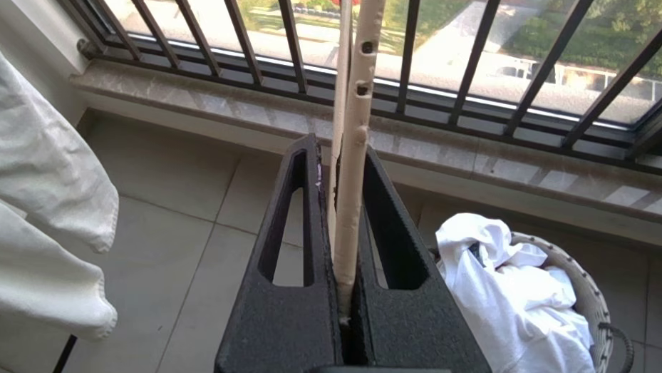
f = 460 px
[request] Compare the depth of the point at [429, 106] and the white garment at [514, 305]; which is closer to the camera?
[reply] Looks like the white garment at [514, 305].
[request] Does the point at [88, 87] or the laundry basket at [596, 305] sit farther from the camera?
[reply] That would be the point at [88, 87].
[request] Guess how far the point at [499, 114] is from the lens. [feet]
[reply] The depth is 4 ft.
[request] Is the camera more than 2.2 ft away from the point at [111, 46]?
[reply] yes
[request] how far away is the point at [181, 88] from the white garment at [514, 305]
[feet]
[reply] Roughly 3 ft.
